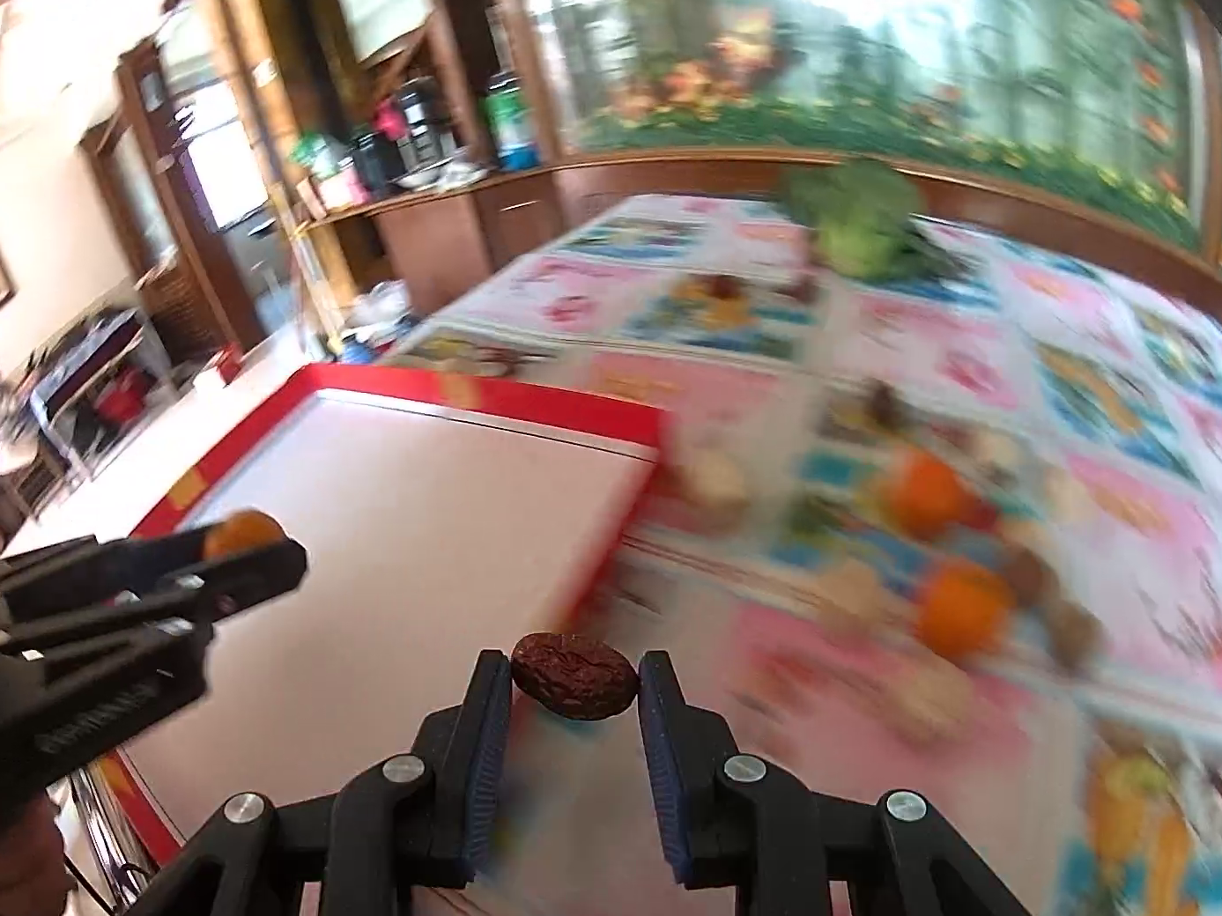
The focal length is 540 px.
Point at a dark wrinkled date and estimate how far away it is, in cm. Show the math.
Location: (581, 678)
Opposite edges: (559, 714), (587, 638)
Size in the image = √((587 − 559)² + (714 − 638)²) = 81 px
Real size ≈ 1.9 cm
Depth = focal length × real size / size in the image = 540 × 1.9 / 81 = 12.7 cm
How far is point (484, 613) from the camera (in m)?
0.204
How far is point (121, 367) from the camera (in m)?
2.771
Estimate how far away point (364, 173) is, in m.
1.356
